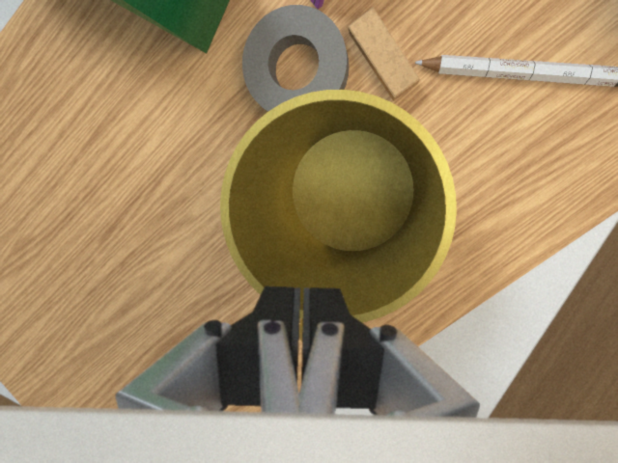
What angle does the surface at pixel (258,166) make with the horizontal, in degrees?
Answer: 90°.
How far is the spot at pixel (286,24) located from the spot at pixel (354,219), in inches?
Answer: 5 inches.
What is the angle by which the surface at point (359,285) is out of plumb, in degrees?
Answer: 1°.
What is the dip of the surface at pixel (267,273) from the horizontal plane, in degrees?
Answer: 90°.
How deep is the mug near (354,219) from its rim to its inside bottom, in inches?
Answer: 4 inches.
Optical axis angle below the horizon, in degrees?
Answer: 76°.
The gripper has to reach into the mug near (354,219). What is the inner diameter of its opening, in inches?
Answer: 3 inches.
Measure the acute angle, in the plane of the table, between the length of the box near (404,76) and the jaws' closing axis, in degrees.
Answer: 53°.
